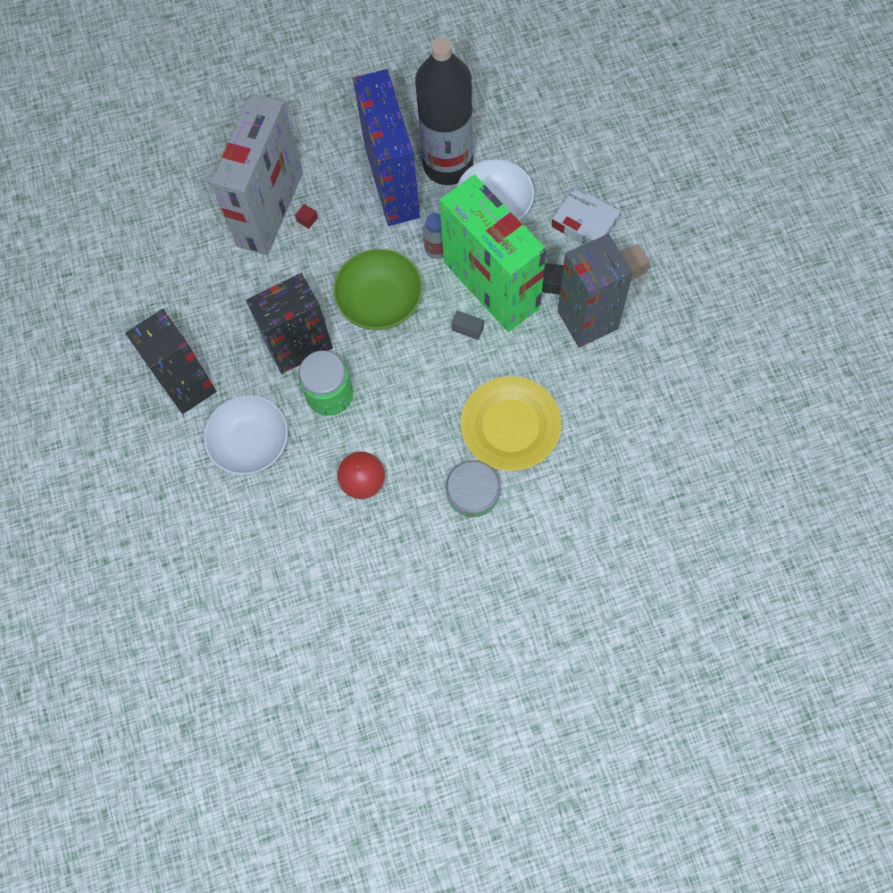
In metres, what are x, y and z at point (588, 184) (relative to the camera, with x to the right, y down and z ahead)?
(0.244, -0.453, 1.962)

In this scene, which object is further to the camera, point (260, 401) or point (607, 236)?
point (260, 401)

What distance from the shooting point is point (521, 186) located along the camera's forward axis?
1948mm

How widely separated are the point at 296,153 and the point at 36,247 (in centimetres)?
48.0

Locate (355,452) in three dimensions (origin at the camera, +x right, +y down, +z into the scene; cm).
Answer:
(-14.1, 0.9, 176.2)

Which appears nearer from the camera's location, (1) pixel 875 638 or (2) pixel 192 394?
(1) pixel 875 638

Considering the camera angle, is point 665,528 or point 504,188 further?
point 504,188

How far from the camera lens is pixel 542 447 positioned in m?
1.79

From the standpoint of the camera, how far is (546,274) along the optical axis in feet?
6.12

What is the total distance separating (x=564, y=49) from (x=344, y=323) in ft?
2.17

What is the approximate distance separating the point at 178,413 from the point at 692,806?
3.274ft

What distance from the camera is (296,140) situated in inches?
79.14

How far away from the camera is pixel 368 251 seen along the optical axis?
188.7cm

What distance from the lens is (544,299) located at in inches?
74.51

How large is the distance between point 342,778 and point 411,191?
3.053 feet

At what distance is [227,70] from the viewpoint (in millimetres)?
2064

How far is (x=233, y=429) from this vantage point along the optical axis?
72.06 inches

